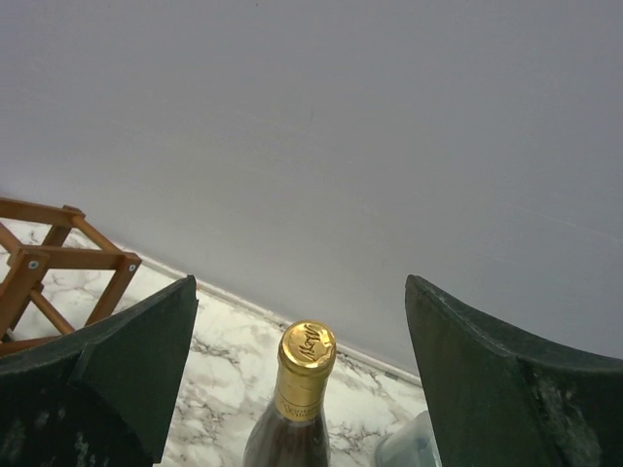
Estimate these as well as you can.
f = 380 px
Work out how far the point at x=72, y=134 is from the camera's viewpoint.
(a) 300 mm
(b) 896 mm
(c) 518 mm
c
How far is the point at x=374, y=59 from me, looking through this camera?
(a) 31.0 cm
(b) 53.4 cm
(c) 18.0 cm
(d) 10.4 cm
a
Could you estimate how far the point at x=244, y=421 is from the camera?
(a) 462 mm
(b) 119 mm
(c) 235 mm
a
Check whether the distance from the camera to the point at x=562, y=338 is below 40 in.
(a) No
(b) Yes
b
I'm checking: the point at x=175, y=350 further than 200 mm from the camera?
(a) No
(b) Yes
a
